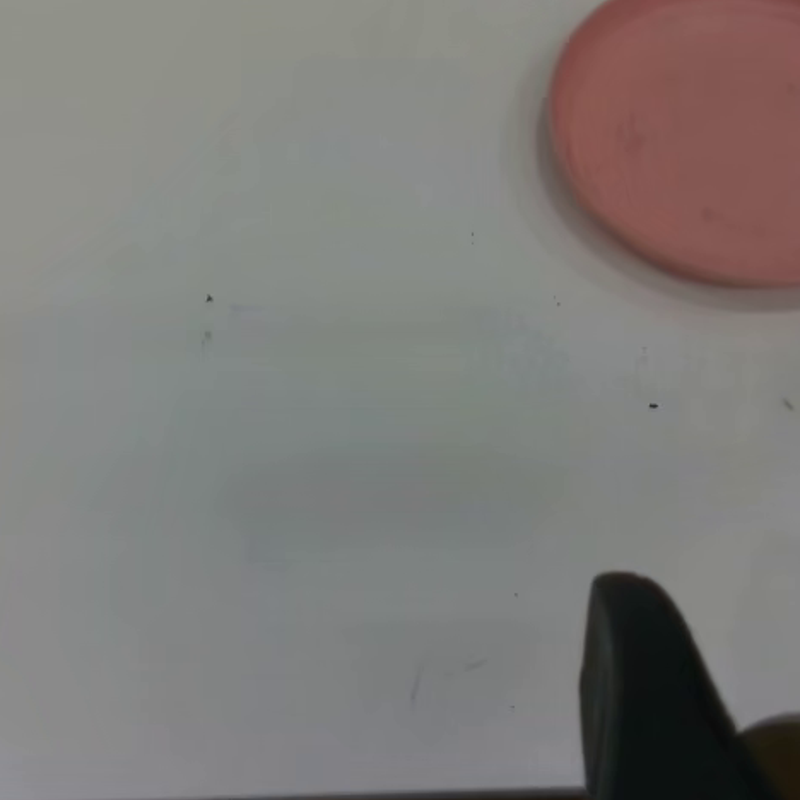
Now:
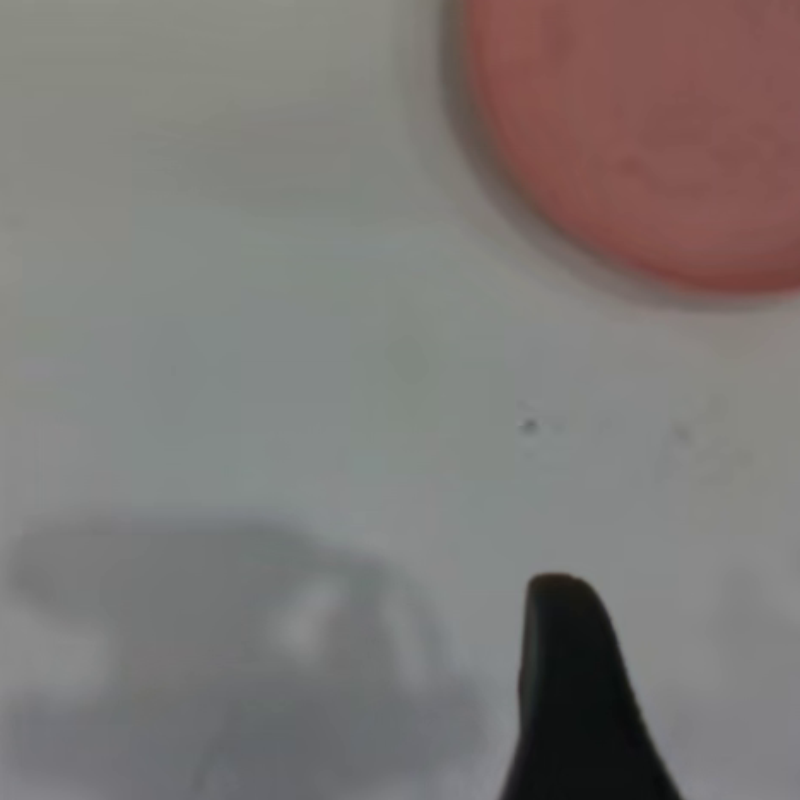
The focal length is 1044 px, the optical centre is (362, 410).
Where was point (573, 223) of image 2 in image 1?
[662, 253]
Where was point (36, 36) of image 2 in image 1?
[243, 189]
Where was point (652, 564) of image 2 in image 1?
[783, 505]
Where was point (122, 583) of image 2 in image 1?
[332, 552]
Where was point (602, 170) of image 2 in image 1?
[679, 217]
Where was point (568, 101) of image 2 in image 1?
[643, 175]
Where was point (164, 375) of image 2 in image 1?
[352, 398]
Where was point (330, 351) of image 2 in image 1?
[479, 368]
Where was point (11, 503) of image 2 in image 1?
[243, 499]
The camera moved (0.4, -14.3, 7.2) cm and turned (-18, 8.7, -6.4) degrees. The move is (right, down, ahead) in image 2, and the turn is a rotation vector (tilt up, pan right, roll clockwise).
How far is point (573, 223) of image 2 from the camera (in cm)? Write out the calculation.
In image 1: (662, 253)
Lens distortion: small
Corrected for the turn = (662, 253) rotated by (18, -8.7, 6.4) degrees = (552, -70)
Disparity in y = -70 − 223 = -293 px
Pixels from centre = -70 − 410 = -480 px
Depth = (focal length × move down − pixels from centre × move ahead) ÷ disparity = (1044 × (-14.3) − (-480) × 7.2) ÷ (-293) = (-14929.2 − (-3456)) ÷ (-293) = -11473.2 ÷ (-293) = 39.2 cm
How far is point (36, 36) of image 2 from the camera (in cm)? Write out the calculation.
In image 1: (243, 189)
Lens distortion: small
Corrected for the turn = (243, 189) rotated by (18, -8.7, 6.4) degrees = (100, -230)
Disparity in y = -230 − 36 = -266 px
Pixels from centre = -230 − 410 = -640 px
Depth = (focal length × move down − pixels from centre × move ahead) ÷ disparity = (1044 × (-14.3) − (-640) × 7.2) ÷ (-266) = (-14929.2 − (-4608)) ÷ (-266) = -10321.2 ÷ (-266) = 38.8 cm
